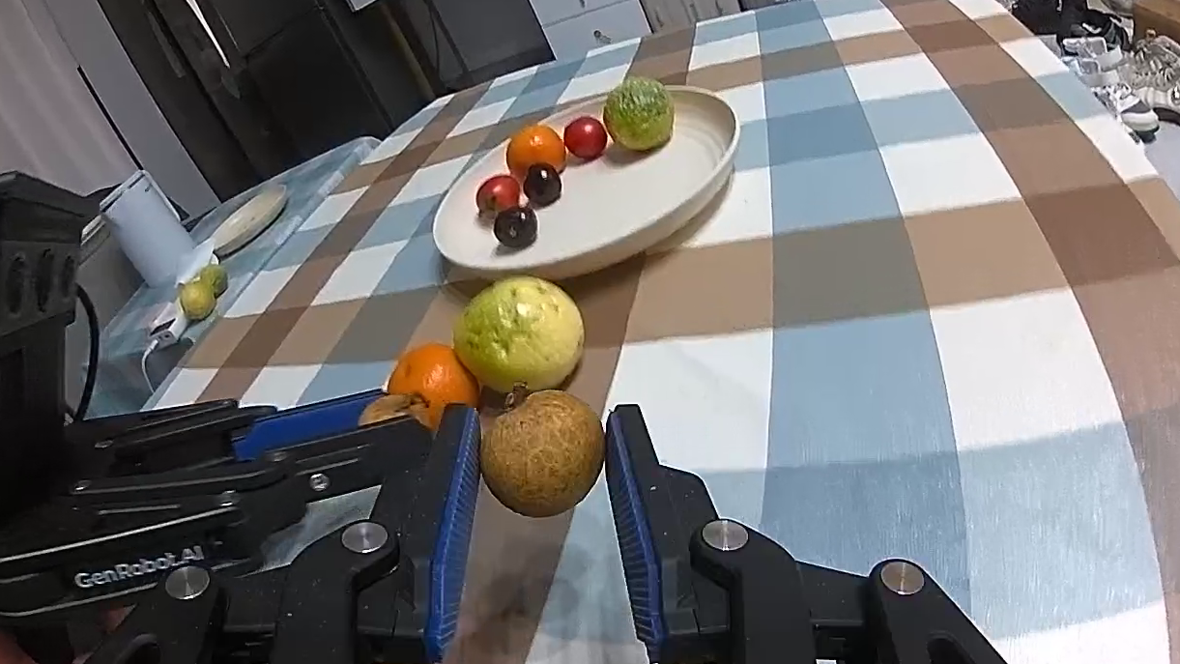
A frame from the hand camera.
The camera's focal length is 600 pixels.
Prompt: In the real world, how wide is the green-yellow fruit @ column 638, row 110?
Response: 4.5 cm

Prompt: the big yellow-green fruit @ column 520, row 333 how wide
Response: 4.9 cm

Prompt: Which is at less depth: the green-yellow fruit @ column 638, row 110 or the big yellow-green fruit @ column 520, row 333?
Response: the big yellow-green fruit

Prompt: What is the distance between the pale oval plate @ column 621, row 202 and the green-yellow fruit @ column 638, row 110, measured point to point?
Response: 6.2 cm

